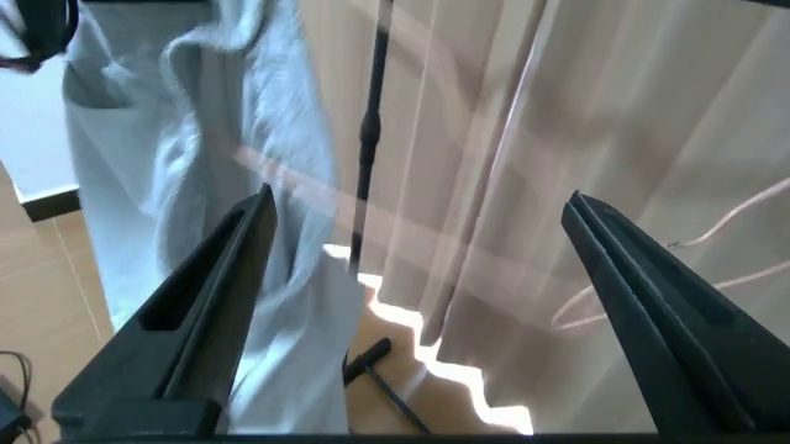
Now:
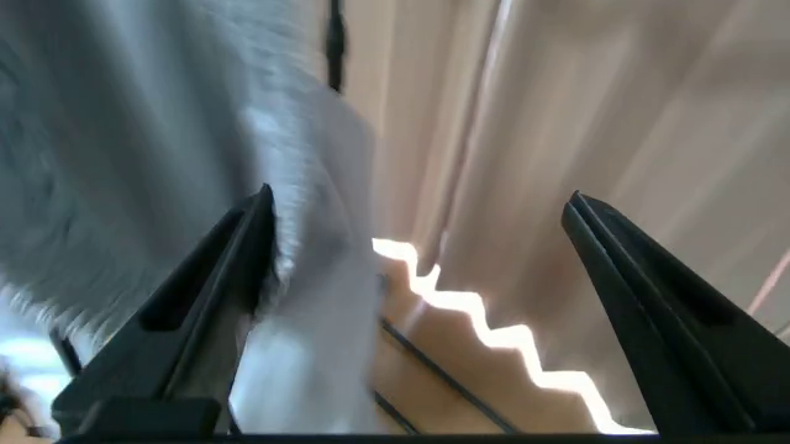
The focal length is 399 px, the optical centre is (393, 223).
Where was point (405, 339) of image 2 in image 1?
[404, 405]
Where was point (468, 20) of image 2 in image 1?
[482, 122]
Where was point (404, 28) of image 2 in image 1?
[429, 123]
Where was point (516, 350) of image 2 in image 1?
[513, 429]
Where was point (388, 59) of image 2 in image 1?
[413, 146]
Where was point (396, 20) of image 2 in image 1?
[423, 116]
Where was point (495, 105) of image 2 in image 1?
[501, 192]
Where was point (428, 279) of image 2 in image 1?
[432, 348]
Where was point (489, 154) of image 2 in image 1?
[494, 234]
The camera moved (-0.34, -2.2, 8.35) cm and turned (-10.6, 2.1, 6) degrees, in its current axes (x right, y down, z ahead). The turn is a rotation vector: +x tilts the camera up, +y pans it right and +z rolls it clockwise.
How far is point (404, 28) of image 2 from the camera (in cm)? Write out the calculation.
Match in image 1: (429, 123)
Lens distortion: small
Without the rotation = (429, 123) rotated by (10.6, -2.1, -6) degrees = (401, 37)
Parallax in y = 37 − 28 = 9 px, too small to triangulate
Estimated depth ≈ 60.7 cm
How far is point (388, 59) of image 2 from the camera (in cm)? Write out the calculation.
Match in image 1: (413, 146)
Lens distortion: small
Without the rotation = (413, 146) rotated by (10.6, -2.1, -6) degrees = (386, 65)
Parallax in y = 65 − 59 = 6 px, too small to triangulate
Estimated depth ≈ 66.1 cm
